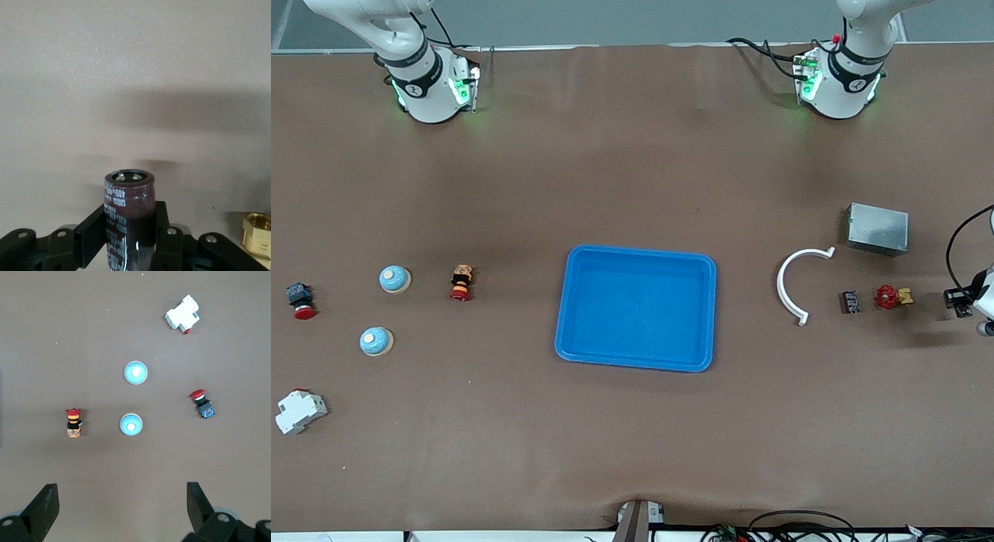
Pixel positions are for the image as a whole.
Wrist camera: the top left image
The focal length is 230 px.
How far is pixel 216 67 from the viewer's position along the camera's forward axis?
16.0 centimetres

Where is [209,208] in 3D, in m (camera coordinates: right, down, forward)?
(0.060, 0.060, 0.181)

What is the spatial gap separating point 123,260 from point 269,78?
15.4 centimetres

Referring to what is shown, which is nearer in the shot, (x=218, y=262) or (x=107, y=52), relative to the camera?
(x=218, y=262)

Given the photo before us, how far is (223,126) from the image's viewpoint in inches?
6.59

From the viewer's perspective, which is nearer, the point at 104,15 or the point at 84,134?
the point at 104,15

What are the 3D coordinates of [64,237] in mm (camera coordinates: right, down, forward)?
(-35, 50, 112)

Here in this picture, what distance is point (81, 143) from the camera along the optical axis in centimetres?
18.6

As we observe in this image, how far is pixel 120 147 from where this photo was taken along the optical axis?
0.18 m

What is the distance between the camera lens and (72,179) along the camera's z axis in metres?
0.19

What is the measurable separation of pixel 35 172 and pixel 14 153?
0.02m

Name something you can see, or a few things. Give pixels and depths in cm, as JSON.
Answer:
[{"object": "electrolytic capacitor", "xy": [130, 218], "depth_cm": 12.2}]

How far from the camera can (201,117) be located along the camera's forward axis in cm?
16.9

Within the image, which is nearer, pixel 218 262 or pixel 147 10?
pixel 218 262

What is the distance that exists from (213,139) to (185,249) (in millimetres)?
89

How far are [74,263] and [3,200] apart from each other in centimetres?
15.2

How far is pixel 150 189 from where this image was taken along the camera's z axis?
0.420ft

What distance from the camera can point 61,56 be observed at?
0.17m
